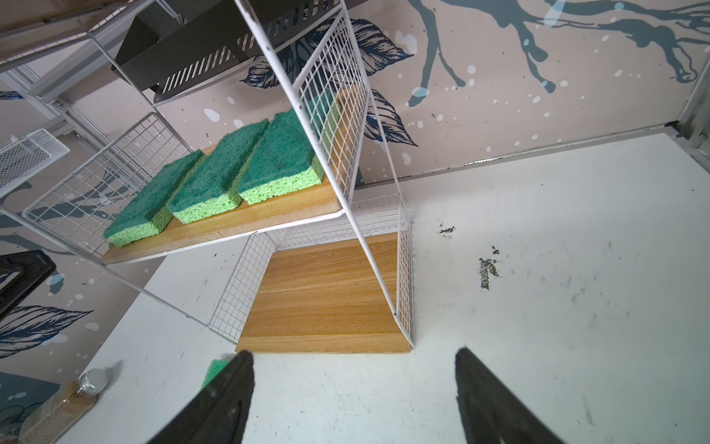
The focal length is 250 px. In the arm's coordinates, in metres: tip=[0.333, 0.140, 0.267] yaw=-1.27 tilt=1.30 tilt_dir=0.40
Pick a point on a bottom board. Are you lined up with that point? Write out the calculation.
Bottom board: at (319, 309)
Spot straight below the gripper: below the picture
Offset right in the picture ≈ -0.142 m
Offset up in the picture ≈ 0.164 m
Picture right, in the arm's axes = (cos(yaw), sin(yaw)) = (cos(-1.27), sin(-1.27)) = (0.296, -0.955)
Picture up, in the arm's axes = (-sin(yaw), cos(yaw)) = (0.955, 0.296)
Move = offset right * picture right + offset up * picture up = -0.142 * (0.296, -0.955) + 0.164 * (0.955, 0.296) = (0.115, 0.184) m
Goal = tip + move = (0.333, 0.140) + (0.115, 0.184) = (0.448, 0.324) m
Distance to move = sqrt(0.115^2 + 0.184^2) = 0.217 m
Lined up (within 0.02 m)? 0.217 >= 0.02, so no
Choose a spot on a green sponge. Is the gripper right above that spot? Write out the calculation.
Green sponge: at (144, 218)
Spot straight below the gripper: below the picture
Offset right in the picture ≈ -0.208 m
Offset up in the picture ≈ 0.140 m
Picture right, in the arm's axes = (cos(yaw), sin(yaw)) = (cos(-1.27), sin(-1.27)) = (0.296, -0.955)
Picture up, in the arm's axes = (-sin(yaw), cos(yaw)) = (0.955, 0.296)
Move = offset right * picture right + offset up * picture up = -0.208 * (0.296, -0.955) + 0.140 * (0.955, 0.296) = (0.072, 0.240) m
Goal = tip + move = (0.333, 0.140) + (0.072, 0.240) = (0.405, 0.380) m
Distance to move = sqrt(0.072^2 + 0.240^2) = 0.251 m
Lined up (within 0.02 m)? 0.251 >= 0.02, so no
